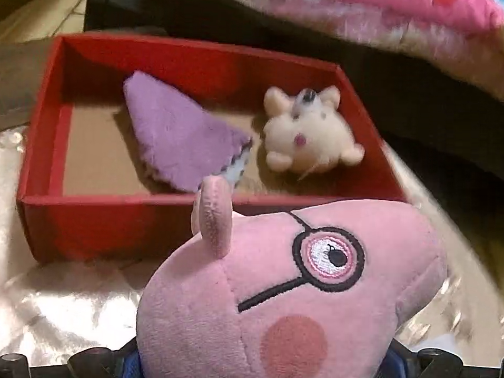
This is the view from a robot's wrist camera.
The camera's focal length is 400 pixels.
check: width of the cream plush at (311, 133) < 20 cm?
Yes
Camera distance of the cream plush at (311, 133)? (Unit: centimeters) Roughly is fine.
33 cm
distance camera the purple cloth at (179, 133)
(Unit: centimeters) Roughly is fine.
32 cm
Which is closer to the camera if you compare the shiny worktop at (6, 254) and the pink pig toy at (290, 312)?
The pink pig toy
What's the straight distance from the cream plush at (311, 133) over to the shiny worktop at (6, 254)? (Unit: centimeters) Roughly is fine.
26 cm
